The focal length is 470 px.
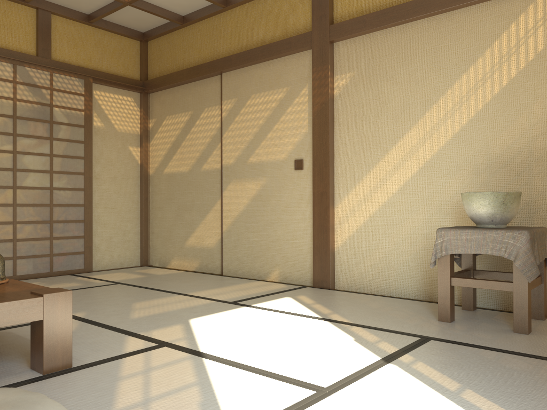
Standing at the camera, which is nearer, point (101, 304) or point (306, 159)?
point (101, 304)

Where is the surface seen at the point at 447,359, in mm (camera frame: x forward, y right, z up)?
(2244, 824, -733)

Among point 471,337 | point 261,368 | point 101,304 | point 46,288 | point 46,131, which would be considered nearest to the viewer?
point 261,368

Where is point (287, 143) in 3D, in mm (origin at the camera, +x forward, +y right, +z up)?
(4644, 134, 600)

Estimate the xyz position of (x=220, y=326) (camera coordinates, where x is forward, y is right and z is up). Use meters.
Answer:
(2.89, -0.32, -0.74)

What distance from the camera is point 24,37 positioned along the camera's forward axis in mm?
5030

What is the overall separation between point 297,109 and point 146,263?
2.94m

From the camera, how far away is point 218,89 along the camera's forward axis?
5.31m

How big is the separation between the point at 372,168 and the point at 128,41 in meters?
3.75

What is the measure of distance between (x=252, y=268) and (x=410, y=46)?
2.61 m

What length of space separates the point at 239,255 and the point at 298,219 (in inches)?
35.0

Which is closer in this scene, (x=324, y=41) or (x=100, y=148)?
(x=324, y=41)

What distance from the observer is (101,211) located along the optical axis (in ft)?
18.7

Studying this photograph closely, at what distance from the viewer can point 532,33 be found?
10.7ft

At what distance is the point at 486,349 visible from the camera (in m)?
2.39

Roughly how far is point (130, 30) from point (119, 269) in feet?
9.77

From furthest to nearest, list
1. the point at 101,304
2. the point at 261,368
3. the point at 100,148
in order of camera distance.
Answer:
the point at 100,148 > the point at 101,304 > the point at 261,368

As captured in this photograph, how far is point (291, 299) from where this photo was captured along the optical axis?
12.3 feet

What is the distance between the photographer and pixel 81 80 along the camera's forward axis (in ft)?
17.8

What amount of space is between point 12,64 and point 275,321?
391 centimetres

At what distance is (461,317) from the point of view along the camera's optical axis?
3.10 meters

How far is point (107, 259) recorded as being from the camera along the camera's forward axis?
575 centimetres

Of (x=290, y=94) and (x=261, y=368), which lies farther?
(x=290, y=94)
